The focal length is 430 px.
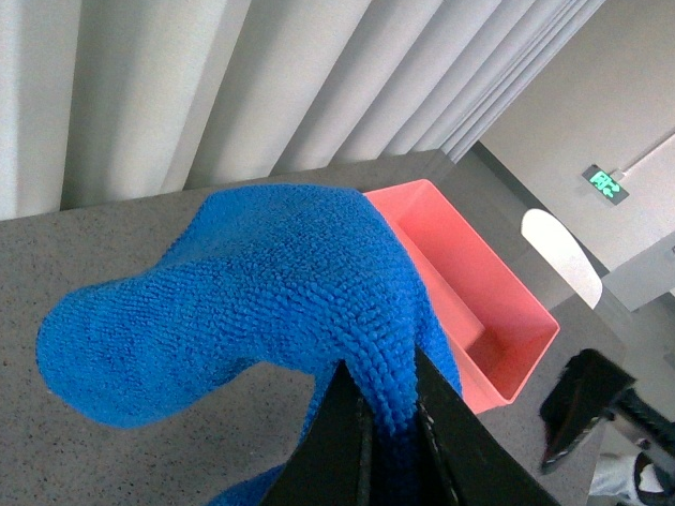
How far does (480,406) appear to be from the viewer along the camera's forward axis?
50.0 cm

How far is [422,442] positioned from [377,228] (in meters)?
0.06

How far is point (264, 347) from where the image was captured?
0.09 metres

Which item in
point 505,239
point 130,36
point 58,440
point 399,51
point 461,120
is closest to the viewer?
point 58,440

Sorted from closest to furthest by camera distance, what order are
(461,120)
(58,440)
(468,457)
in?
1. (468,457)
2. (58,440)
3. (461,120)

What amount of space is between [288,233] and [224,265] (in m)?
0.02

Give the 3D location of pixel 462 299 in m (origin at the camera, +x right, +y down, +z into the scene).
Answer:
(0.217, 0.081, 0.739)

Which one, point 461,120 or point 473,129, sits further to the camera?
point 473,129

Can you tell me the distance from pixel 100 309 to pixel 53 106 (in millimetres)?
319

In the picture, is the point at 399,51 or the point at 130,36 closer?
the point at 130,36

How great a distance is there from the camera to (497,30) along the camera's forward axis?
843 millimetres

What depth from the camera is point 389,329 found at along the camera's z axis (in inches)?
3.09

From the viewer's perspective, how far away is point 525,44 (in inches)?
39.47

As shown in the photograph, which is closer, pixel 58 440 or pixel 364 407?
pixel 364 407

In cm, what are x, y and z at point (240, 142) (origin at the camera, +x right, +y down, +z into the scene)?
(-13.9, -15.9, 61.6)

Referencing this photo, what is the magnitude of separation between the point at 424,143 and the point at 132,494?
1.03 metres

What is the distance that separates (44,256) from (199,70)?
0.800 feet

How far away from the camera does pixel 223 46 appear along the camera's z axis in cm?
42.7

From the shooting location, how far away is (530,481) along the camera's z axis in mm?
59

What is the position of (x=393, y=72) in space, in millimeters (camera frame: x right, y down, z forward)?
(101, -324, 771)

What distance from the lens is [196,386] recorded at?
0.12 meters

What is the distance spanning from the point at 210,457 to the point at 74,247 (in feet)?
0.86

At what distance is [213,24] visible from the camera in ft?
1.28
